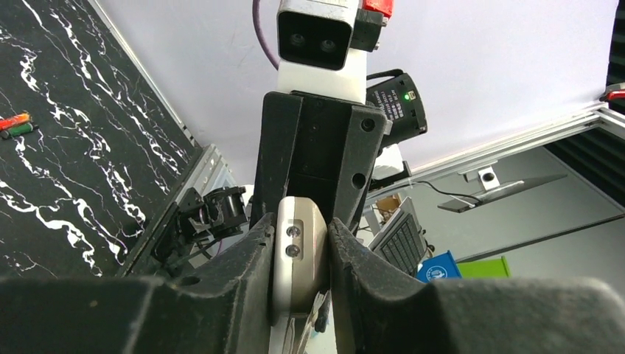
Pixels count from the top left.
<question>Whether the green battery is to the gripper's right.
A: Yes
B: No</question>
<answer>B</answer>
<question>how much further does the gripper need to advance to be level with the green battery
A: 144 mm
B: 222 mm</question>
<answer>B</answer>
